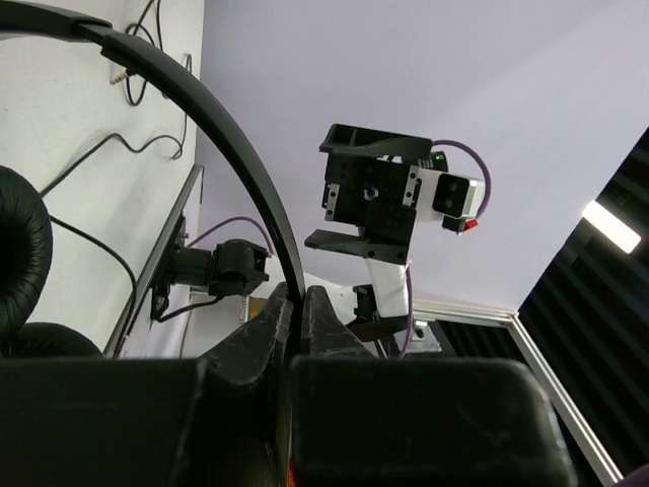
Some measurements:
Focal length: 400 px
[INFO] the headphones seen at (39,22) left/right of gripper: left
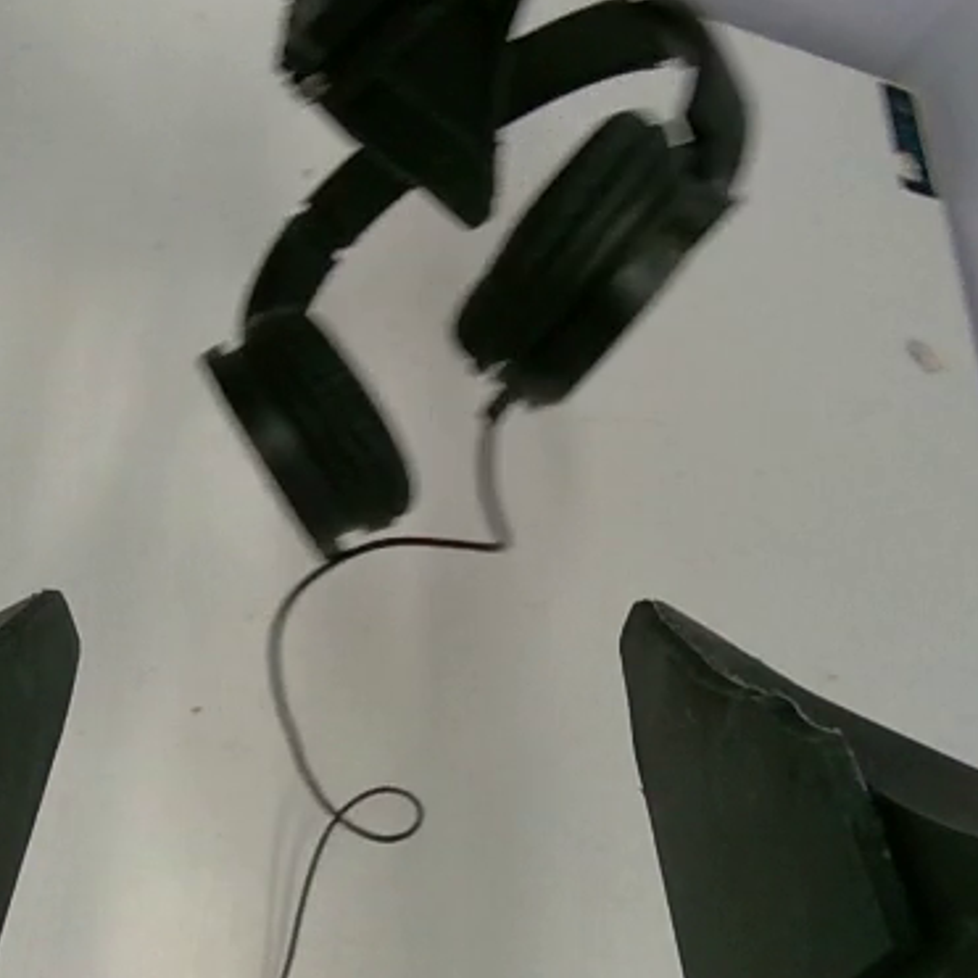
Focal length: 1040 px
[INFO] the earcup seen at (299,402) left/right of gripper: left
